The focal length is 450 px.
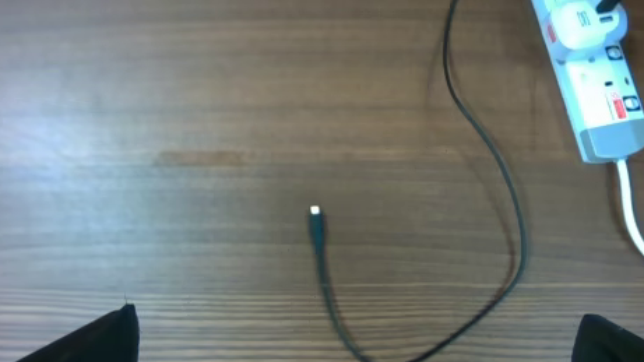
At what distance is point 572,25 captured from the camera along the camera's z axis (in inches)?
15.60

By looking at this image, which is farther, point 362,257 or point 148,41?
point 148,41

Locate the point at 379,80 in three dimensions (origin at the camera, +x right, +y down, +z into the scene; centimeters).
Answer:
(6.0, -10.3, 46.0)

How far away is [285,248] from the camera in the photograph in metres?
0.435

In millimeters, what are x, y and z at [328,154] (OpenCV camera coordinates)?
(8, -26, 449)

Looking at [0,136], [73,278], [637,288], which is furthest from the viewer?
[0,136]

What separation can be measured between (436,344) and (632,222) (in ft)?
0.707

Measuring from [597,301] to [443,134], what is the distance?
211 mm

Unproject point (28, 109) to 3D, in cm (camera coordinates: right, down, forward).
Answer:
(-29.8, -7.3, 48.1)

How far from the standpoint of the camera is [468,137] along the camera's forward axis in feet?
1.450

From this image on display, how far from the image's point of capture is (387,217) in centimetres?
43.3

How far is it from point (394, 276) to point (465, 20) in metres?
0.276

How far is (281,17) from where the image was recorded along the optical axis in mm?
481

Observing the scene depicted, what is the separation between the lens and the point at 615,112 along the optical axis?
16.16 inches

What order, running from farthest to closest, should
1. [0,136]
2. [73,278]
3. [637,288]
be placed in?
[0,136] > [73,278] > [637,288]

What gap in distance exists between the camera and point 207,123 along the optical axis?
464 mm

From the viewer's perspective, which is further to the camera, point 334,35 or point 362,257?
point 334,35

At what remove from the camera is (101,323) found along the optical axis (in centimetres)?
8.7

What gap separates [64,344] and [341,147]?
0.381 meters

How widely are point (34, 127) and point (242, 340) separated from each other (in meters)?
0.301

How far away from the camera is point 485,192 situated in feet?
1.412

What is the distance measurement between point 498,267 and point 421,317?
0.086 meters

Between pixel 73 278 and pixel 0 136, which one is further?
pixel 0 136
